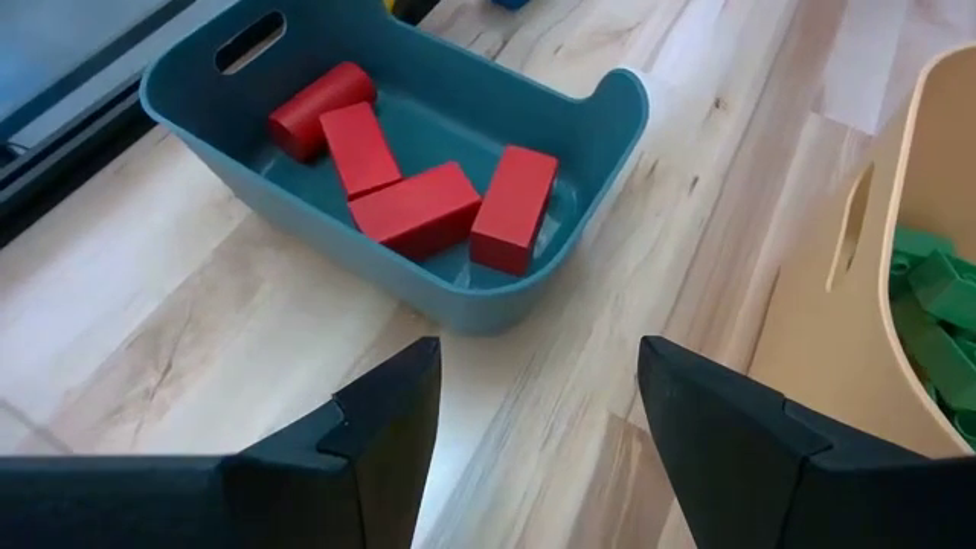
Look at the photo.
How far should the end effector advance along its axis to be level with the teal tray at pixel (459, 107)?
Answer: Approx. 221 millimeters.
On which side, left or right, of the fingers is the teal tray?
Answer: Left.
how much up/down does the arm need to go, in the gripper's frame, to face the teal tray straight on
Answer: 51 millimeters up.
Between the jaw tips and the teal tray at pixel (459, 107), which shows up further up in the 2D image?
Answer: The teal tray at pixel (459, 107).
